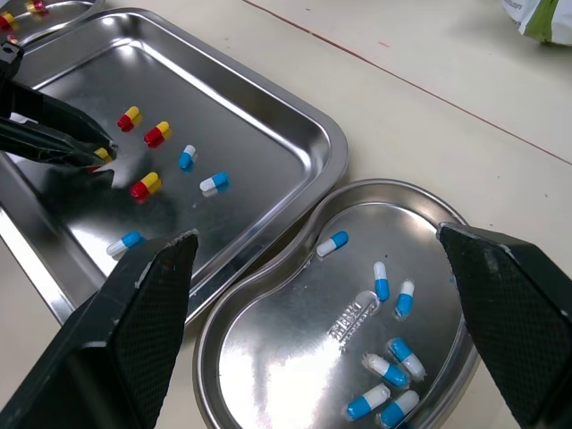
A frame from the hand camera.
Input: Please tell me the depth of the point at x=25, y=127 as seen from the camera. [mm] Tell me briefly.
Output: Maybe 223 millimeters.
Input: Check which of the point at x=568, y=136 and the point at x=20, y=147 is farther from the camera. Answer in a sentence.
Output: That's the point at x=568, y=136.
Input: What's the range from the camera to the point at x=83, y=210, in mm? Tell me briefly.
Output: About 247 millimeters.
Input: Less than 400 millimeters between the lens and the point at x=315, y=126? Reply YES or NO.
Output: YES
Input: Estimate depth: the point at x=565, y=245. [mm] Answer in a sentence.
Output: It's roughly 213 millimeters from the lens.
